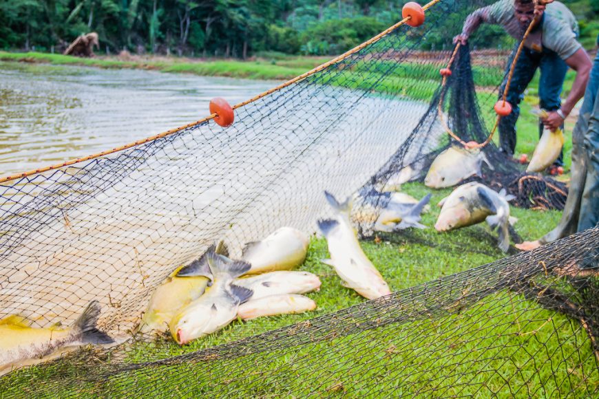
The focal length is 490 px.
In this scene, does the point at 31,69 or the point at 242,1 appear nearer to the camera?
the point at 31,69

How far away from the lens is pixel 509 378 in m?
2.29

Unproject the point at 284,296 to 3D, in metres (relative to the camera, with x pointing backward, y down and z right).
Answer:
(-3.35, 0.67, -0.10)

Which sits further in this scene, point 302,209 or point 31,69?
point 31,69

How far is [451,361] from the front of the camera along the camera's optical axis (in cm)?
259

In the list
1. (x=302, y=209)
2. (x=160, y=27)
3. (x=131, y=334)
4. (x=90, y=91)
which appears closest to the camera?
(x=131, y=334)

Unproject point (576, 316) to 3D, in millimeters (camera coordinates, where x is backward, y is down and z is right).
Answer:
(-2477, 594, 1410)

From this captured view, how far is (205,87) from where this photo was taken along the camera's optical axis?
22.4m

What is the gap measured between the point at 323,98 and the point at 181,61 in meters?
42.1

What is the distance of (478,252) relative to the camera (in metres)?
4.12

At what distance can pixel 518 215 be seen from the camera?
16.9ft

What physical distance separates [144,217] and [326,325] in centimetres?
322

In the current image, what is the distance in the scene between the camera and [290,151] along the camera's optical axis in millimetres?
5031

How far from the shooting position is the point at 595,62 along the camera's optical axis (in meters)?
3.38

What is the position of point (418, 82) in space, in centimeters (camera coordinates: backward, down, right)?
(-527, -127, 129)

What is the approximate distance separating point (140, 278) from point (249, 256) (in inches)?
35.0

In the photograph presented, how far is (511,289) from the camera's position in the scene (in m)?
2.23

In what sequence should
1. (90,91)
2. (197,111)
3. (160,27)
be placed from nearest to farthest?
1. (197,111)
2. (90,91)
3. (160,27)

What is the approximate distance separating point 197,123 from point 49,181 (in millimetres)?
4262

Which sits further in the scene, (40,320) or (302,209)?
(302,209)

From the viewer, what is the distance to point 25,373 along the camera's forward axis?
2.75 metres

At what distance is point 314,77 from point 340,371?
2269mm

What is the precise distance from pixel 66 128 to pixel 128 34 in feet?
144
